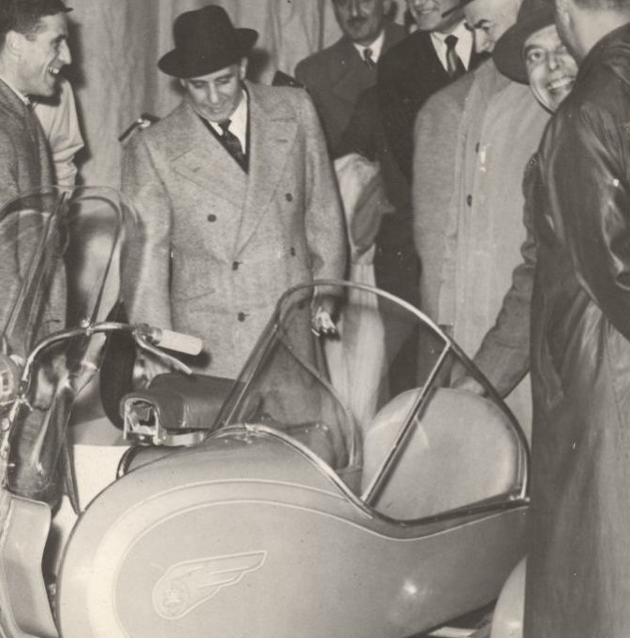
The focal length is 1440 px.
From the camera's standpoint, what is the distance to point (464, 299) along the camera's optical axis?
3764 millimetres

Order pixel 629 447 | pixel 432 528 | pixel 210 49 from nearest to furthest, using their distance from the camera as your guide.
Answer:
pixel 629 447 → pixel 432 528 → pixel 210 49

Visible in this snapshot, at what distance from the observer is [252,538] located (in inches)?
101

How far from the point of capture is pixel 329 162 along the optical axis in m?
3.99

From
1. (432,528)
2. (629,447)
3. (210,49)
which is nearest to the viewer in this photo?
(629,447)

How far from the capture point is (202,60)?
12.4ft

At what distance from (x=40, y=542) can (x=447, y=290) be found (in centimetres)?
150

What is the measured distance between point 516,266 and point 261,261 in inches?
29.1

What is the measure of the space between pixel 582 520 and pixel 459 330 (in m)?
1.38

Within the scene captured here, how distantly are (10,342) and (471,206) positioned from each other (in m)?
1.36

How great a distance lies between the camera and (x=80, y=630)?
98.1 inches

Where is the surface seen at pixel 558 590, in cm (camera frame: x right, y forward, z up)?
(43, 252, -48)

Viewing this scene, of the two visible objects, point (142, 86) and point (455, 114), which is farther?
point (142, 86)

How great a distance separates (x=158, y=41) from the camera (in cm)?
460

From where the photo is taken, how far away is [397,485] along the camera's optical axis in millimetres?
3094

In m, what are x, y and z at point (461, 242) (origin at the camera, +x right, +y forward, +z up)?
(0.38, 3.77, 0.20)

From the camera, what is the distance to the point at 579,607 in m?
2.48

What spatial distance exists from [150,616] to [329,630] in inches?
14.8

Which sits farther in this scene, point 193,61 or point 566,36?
point 193,61

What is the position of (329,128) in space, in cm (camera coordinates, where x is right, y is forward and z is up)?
(4, 446, 59)

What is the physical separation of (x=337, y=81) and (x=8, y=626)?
7.46ft

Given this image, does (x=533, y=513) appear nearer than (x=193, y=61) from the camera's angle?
Yes

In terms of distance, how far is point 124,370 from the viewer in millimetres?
3813
